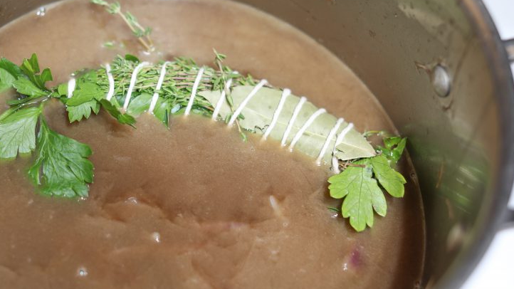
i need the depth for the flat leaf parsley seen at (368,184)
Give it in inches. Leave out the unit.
18.4
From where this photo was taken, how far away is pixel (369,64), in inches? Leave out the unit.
20.1
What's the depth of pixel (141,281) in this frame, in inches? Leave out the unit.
17.2
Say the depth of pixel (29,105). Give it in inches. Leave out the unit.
18.7
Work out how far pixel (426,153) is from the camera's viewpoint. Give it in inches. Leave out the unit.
19.2
